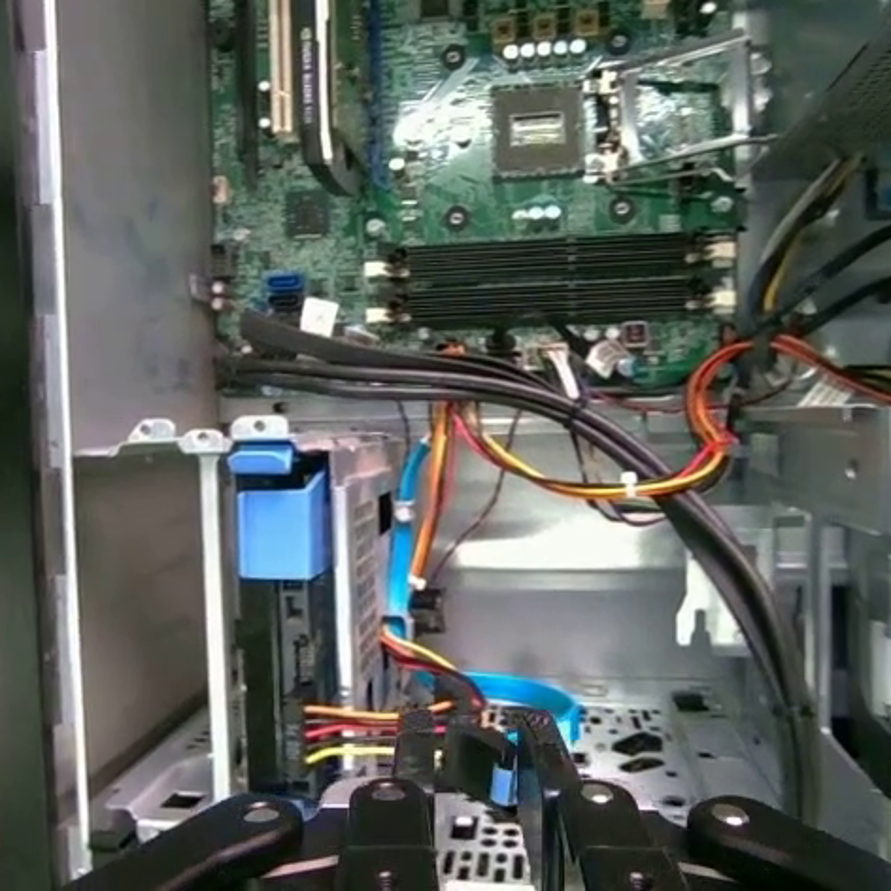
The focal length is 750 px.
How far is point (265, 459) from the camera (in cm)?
21.5
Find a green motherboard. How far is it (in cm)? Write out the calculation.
Pixel: (455, 163)
Edge pixels: (214, 187), (733, 187)
Size in pixels = 733 - 214 = 519 px
Real size ~ 24.4 cm
Distance = focal length * real size / size in pixels = 750 * 24.4 / 519 = 35.3 cm
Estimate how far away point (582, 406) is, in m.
0.284
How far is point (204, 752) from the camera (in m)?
0.271
